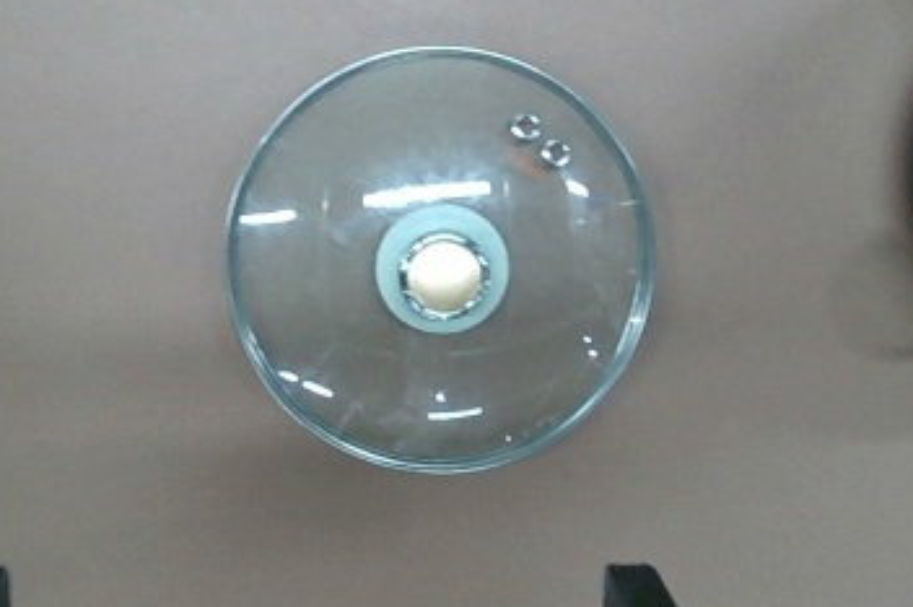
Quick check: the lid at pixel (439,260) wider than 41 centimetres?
Nope
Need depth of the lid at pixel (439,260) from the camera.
50.3 centimetres
